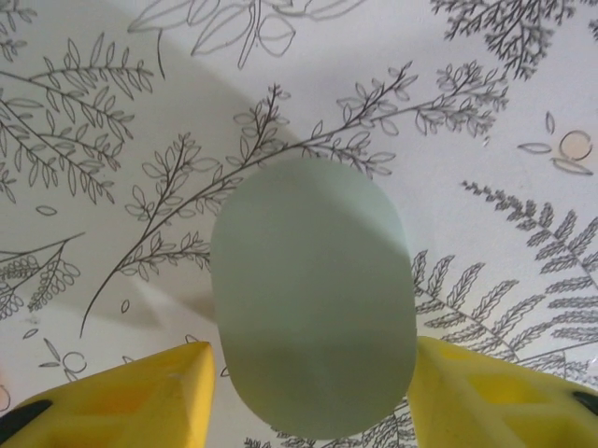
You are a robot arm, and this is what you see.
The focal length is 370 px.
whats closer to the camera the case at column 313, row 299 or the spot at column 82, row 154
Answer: The case at column 313, row 299 is closer.
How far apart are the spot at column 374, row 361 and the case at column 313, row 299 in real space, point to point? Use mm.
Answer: Somewhere around 18 mm.
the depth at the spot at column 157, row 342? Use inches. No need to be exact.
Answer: 4 in.
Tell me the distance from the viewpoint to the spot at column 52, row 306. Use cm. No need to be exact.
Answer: I'd estimate 10 cm.
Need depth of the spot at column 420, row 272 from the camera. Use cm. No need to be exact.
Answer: Depth: 9 cm.
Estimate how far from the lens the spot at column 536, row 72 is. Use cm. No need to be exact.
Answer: 9 cm.
